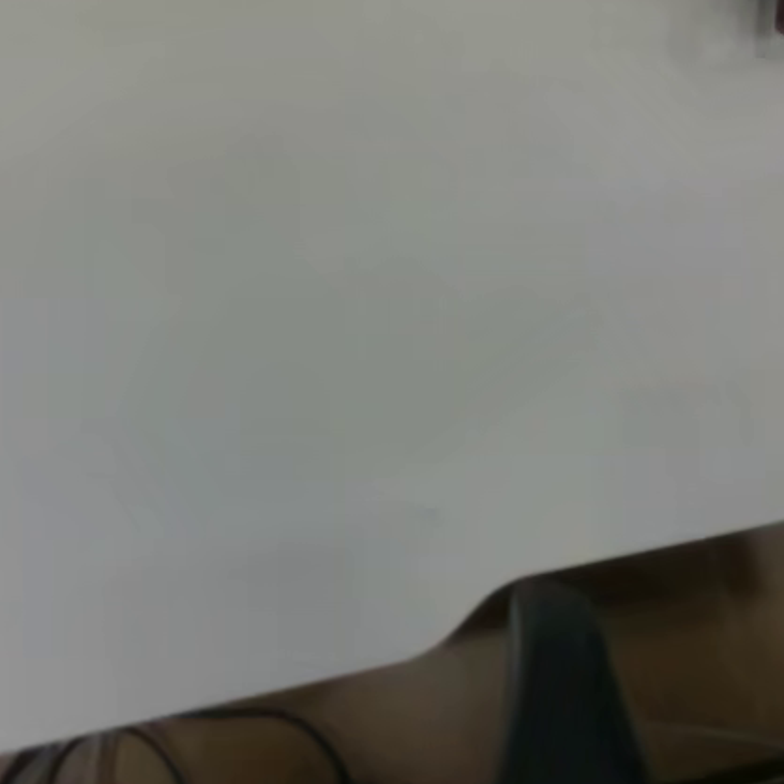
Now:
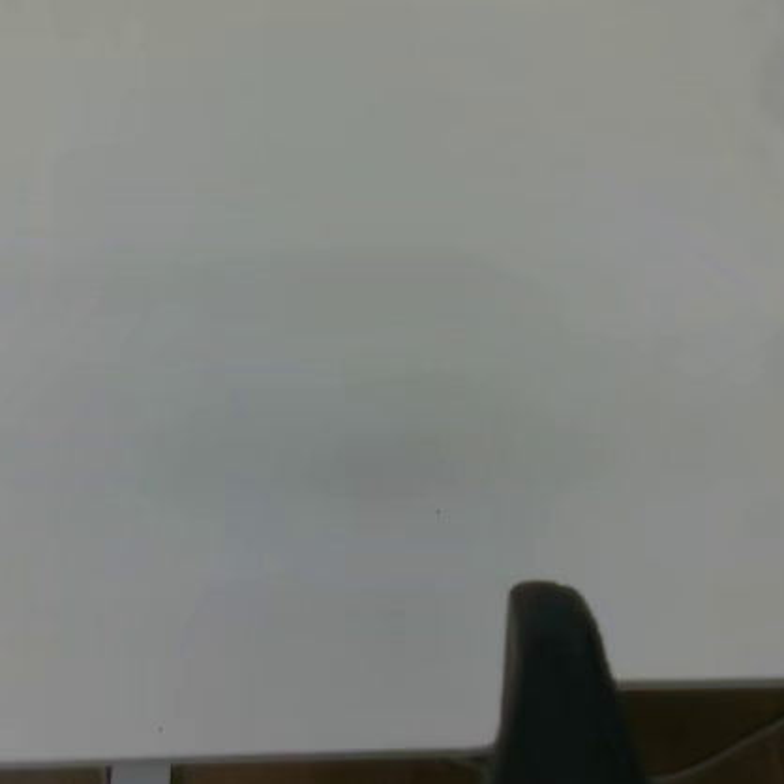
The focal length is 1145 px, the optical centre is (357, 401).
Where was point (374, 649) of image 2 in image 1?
[305, 592]
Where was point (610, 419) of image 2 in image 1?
[485, 330]
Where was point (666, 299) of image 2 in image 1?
[521, 197]
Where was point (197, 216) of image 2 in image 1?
[47, 192]
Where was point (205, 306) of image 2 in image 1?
[77, 288]
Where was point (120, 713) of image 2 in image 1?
[89, 696]
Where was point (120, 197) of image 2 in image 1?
out of view
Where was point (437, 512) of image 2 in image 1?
[340, 453]
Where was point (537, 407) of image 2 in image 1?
[416, 332]
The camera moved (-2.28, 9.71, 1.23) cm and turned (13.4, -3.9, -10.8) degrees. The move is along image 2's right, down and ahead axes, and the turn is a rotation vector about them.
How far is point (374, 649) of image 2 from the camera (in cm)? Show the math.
Match in image 1: (305, 592)
Lens distortion: small
Corrected for the turn = (305, 592) rotated by (-13.4, 3.9, 10.8) degrees = (318, 875)
Parallax in y = 875 - 649 = 226 px
Pixels from centre = 875 - 401 = 474 px
Depth = (focal length × move down - pixels from centre × move ahead) / parallax = (1145 × 9.71 - 474 × 1.23) / 226 = (11117.95 - 583.02) / 226 = 10534.93 / 226 = 46.6 cm
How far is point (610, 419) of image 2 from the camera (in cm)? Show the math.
Match in image 1: (485, 330)
Lens distortion: small
Corrected for the turn = (485, 330) rotated by (-13.4, 3.9, 10.8) degrees = (553, 633)
Parallax in y = 633 - 419 = 214 px
Pixels from centre = 633 - 401 = 232 px
Depth = (focal length × move down - pixels from centre × move ahead) / parallax = (1145 × 9.71 - 232 × 1.23) / 214 = (11117.95 - 285.36) / 214 = 10832.59 / 214 = 50.6 cm
